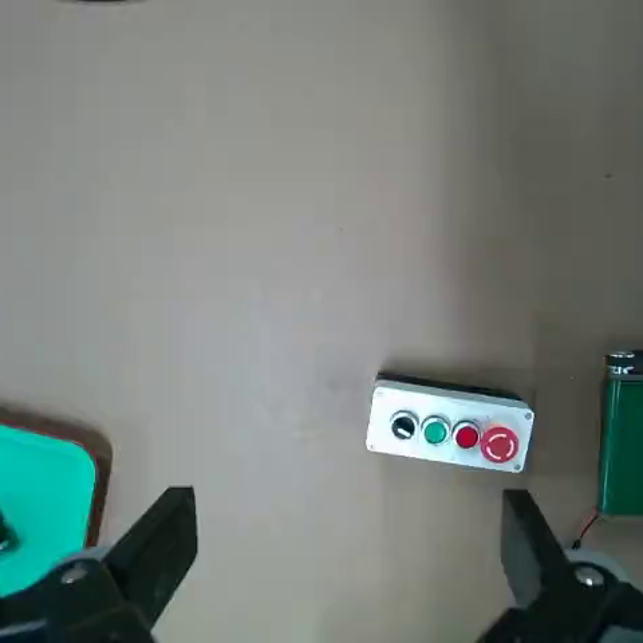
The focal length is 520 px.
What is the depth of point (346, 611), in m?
0.66
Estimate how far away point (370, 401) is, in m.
0.61
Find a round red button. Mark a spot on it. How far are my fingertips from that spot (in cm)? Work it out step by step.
Where the fingertips would meet: pixel (352, 497), depth ~ 15.6 cm
Round red button: pixel (498, 445), depth ~ 52.7 cm
Forward = object depth - fingertip depth = 52.7 - 15.6 = 37.1 cm
Right of the fingertips ~ 12.9 cm
Down from the fingertips ~ 6.8 cm
Straight-line distance = sqrt(forward**2 + right**2 + down**2) = sqrt(37.1**2 + 12.9**2 + 6.8**2) = 39.9 cm
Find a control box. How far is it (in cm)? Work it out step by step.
Position in the image: (426, 421)
Edges: (371, 412), (530, 435)
Size in pixels = sqrt((530 - 371)**2 + (435 - 412)**2) = 161 px
Physical size ~ 16.9 cm
Distance = focal length * physical size / size in pixels = 520 * 16.9 / 161 = 54.6 cm
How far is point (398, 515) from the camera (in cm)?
63.5
